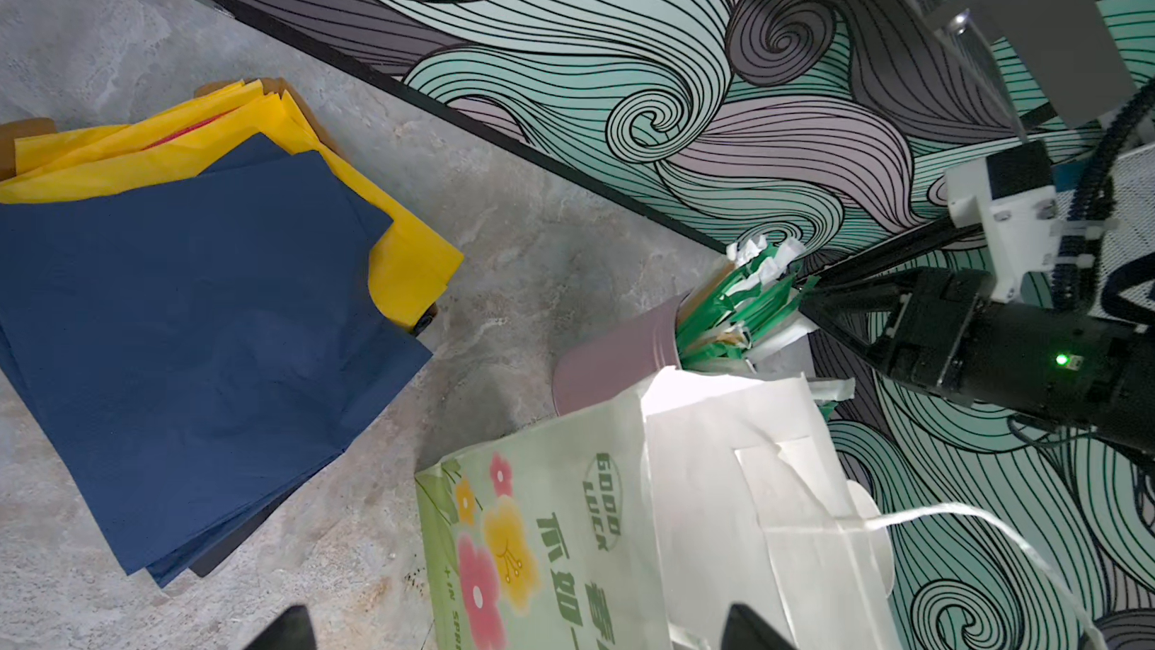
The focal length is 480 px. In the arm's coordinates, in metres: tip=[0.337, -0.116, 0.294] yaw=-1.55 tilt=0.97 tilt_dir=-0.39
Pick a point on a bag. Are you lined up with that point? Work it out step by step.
Bag: at (744, 505)
Where the gripper would land, going straight down: (301, 582)
Gap right in the picture ≈ 0.182 m
Gap up in the picture ≈ 0.035 m
Picture right, in the arm's axes = (cos(yaw), sin(yaw)) = (cos(-1.55), sin(-1.55)) = (0.021, -1.000)
Picture up, in the arm's axes = (-sin(yaw), cos(yaw)) = (1.000, 0.021)
Move = gap right × picture right + gap up × picture up = 0.182 × (0.021, -1.000) + 0.035 × (1.000, 0.021) = (0.039, -0.181) m
New position = tip + move = (0.337, -0.116) + (0.039, -0.181) = (0.376, -0.297) m
Distance to move = √(0.039² + (-0.181)²) = 0.185 m
Lined up (within 0.02 m)? 0.185 ≥ 0.02, so no
